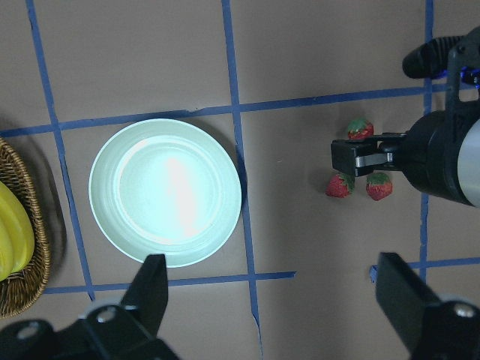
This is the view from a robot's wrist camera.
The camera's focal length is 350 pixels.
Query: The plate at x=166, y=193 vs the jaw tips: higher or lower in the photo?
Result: higher
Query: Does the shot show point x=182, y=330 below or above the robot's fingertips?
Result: below
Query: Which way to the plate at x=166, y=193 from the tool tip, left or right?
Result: left
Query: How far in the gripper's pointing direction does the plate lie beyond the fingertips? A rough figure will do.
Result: 300 mm
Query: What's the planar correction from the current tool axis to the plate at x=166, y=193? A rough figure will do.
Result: left: 124 mm / down: 43 mm
